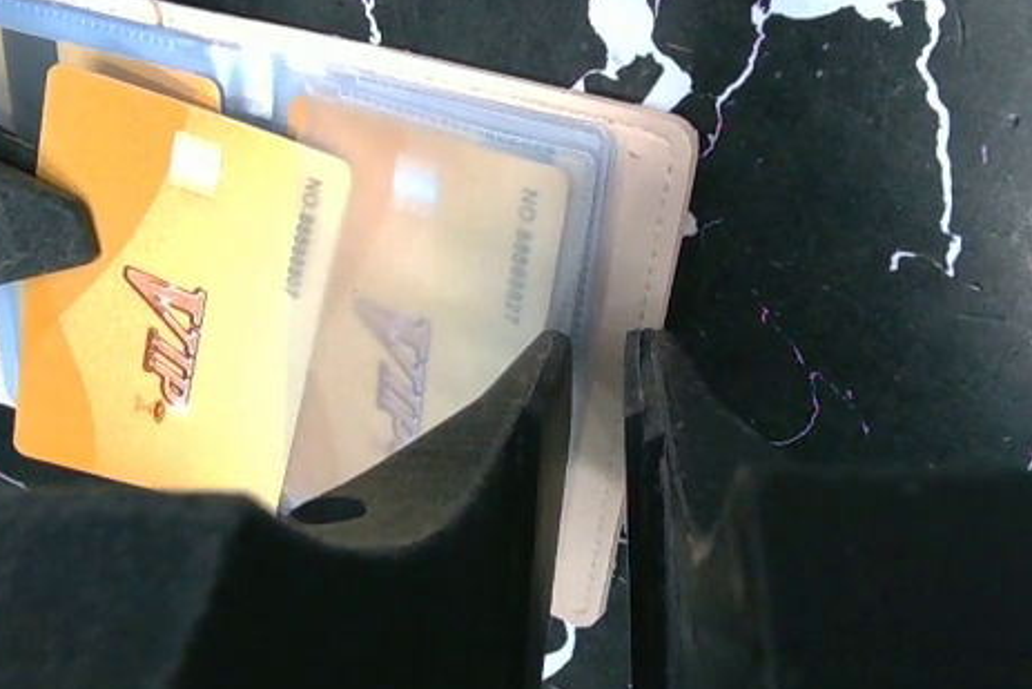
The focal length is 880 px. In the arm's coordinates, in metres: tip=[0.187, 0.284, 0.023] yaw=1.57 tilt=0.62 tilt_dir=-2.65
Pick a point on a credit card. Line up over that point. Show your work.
Credit card: at (166, 351)
Going straight down, the gripper lands at: (609, 331)
Offset right in the picture ≈ -0.084 m
Offset up in the picture ≈ -0.010 m
Picture right, in the arm's axes = (cos(yaw), sin(yaw)) = (cos(1.57), sin(1.57)) = (0.001, 1.000)
Picture up, in the arm's axes = (-sin(yaw), cos(yaw)) = (-1.000, 0.001)
Move = offset right · picture right + offset up · picture up = -0.084 · (0.001, 1.000) + (-0.010) · (-1.000, 0.001) = (0.010, -0.084) m
Target = tip + move = (0.187, 0.284) + (0.010, -0.084) = (0.197, 0.200) m
Length of the move = √(0.010² + (-0.084)²) = 0.085 m
Lined up already (within 0.02 m)? 0.085 ≥ 0.02, so no
